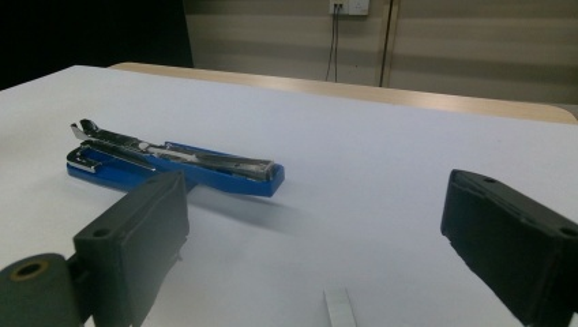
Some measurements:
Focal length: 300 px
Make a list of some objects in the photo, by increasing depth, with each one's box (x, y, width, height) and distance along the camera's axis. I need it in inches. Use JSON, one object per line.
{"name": "white strip", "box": [324, 289, 32, 38], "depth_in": 6.0}
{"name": "blue stapler", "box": [67, 120, 218, 76], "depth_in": 10.0}

